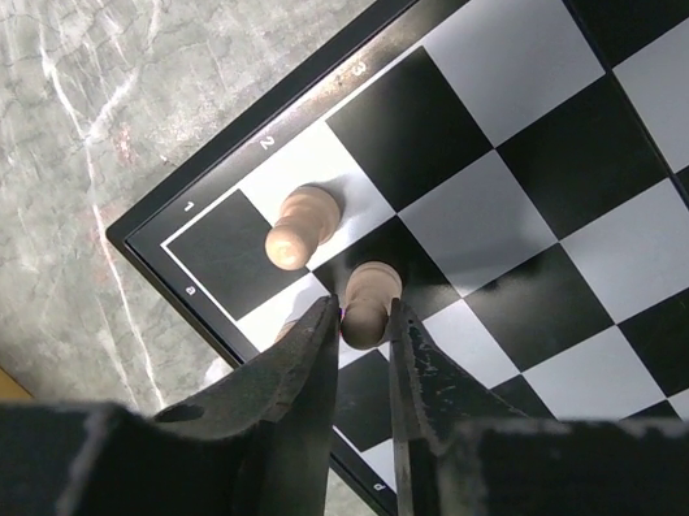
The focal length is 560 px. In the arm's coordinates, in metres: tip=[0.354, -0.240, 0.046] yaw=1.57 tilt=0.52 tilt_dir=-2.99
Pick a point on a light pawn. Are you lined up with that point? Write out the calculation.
Light pawn: pixel (369, 287)
Where the gripper would land: (365, 311)
Error right in the image ≈ 0.001 m
Error up in the image ≈ 0.005 m
Image right, in the arm's axes = (cos(yaw), sin(yaw)) = (cos(1.57), sin(1.57)) = (0.001, 1.000)
Image up, in the arm's axes = (-sin(yaw), cos(yaw)) = (-1.000, 0.001)
Move = error right × image right + error up × image up = 0.001 × (0.001, 1.000) + 0.005 × (-1.000, 0.001) = (-0.005, 0.001) m
Target = tip + move = (0.354, -0.240) + (-0.005, 0.001) = (0.349, -0.239) m
Distance to move = √((-0.005)² + 0.001²) = 0.005 m
Lined up (within 0.02 m)? 0.005 < 0.02, so yes
